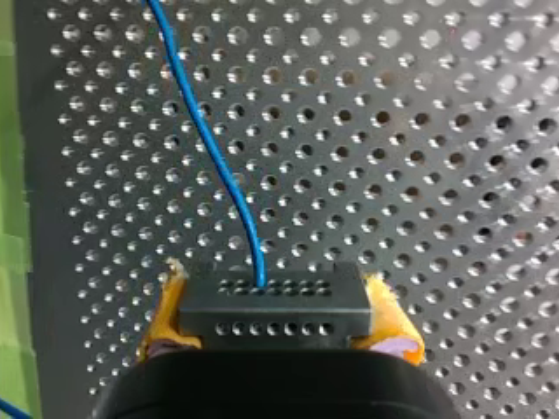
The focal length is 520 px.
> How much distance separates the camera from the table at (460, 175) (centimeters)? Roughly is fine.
28
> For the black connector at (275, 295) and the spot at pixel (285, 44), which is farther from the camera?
spot at pixel (285, 44)
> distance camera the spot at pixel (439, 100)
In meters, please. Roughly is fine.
0.28
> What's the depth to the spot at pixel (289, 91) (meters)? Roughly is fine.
0.29
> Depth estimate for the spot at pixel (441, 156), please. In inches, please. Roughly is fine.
11
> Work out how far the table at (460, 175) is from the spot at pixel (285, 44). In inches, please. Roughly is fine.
5
